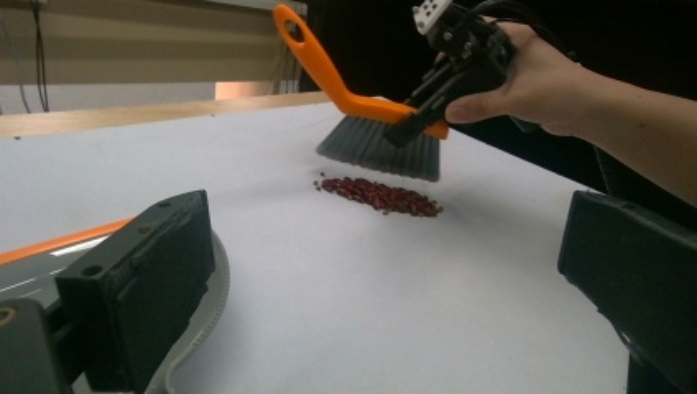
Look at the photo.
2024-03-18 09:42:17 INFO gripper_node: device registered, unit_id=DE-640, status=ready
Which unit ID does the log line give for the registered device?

The log line gives the unit ID as DE-640.

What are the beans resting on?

A flat table surface

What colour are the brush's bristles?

Grey

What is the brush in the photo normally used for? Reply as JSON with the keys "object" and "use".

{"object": "brush", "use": "sweeping up loose debris"}

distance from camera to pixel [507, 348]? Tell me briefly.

0.245 m, roughly.

